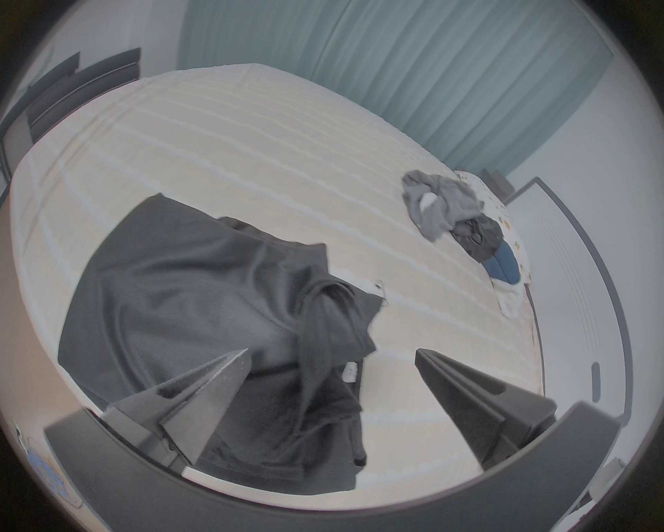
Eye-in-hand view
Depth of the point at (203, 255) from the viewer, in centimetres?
roughly 15cm

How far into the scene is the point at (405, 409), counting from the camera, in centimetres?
roughly 17cm

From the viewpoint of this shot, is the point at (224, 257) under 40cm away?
yes

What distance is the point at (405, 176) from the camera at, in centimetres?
roughly 43cm

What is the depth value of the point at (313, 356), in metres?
roughly 0.15m

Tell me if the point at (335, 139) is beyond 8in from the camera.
yes

